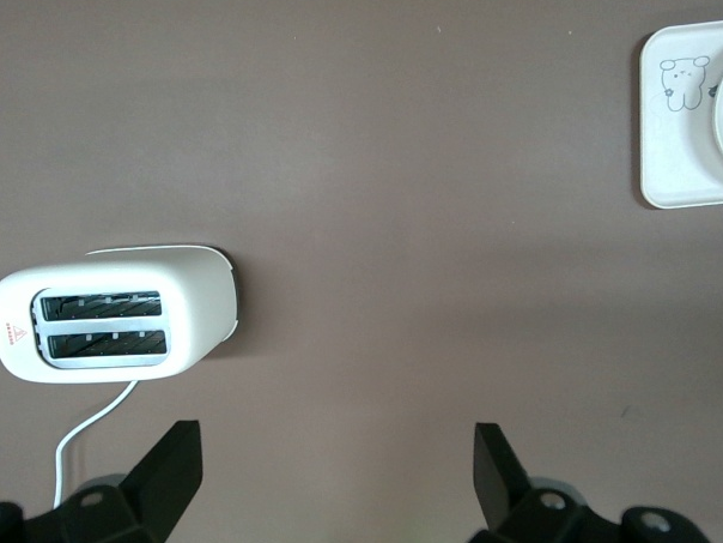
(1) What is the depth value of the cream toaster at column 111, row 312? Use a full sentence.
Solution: The estimated depth of the cream toaster at column 111, row 312 from the camera is 0.512 m.
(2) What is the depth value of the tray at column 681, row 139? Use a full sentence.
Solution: The estimated depth of the tray at column 681, row 139 from the camera is 0.581 m.
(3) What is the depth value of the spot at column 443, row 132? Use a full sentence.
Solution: The estimated depth of the spot at column 443, row 132 from the camera is 0.597 m.
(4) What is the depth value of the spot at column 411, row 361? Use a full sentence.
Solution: The estimated depth of the spot at column 411, row 361 from the camera is 0.644 m.
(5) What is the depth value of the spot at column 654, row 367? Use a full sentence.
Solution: The estimated depth of the spot at column 654, row 367 from the camera is 0.633 m.
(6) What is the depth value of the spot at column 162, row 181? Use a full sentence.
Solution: The estimated depth of the spot at column 162, row 181 from the camera is 0.619 m.
